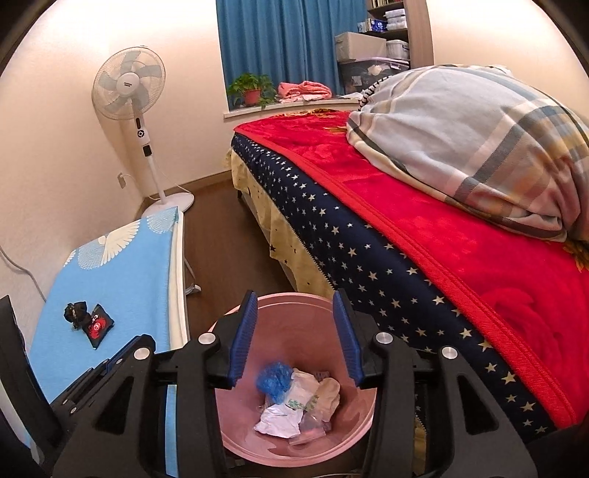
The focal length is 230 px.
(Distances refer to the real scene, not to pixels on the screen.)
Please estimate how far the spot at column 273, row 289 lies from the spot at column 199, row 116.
123.7 cm
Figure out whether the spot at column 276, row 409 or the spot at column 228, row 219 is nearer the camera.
The spot at column 276, row 409
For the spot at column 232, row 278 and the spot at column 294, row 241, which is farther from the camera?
The spot at column 232, row 278
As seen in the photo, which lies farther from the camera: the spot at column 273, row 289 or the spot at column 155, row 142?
The spot at column 155, row 142
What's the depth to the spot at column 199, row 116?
125.8 cm
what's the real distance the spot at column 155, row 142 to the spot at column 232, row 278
111.4 cm
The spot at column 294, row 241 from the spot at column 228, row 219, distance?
88.9 cm
